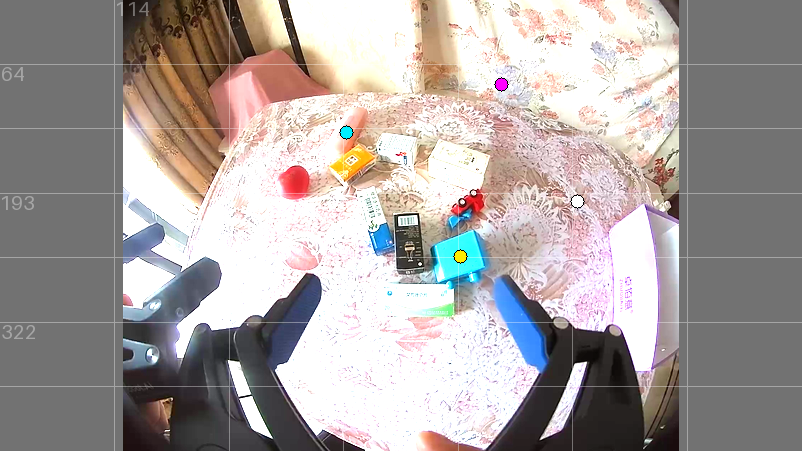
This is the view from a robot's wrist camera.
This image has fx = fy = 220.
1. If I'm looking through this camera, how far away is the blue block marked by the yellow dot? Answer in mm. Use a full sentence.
The blue block marked by the yellow dot has a depth from the camera of 282mm.
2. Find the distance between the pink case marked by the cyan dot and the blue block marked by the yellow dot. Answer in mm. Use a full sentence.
Measured in 3D, the distance from the pink case marked by the cyan dot to the blue block marked by the yellow dot is 326mm.
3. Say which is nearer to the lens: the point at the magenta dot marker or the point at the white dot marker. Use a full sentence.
Of the point at the magenta dot marker and the point at the white dot marker, nearest the camera position is the point at the white dot marker.
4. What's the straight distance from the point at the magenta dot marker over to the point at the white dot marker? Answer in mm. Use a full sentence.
The distance separating the point at the magenta dot marker and the point at the white dot marker is roughly 486mm.
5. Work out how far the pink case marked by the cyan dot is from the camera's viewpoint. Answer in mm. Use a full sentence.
The pink case marked by the cyan dot lies at roughly 411mm from the camera.
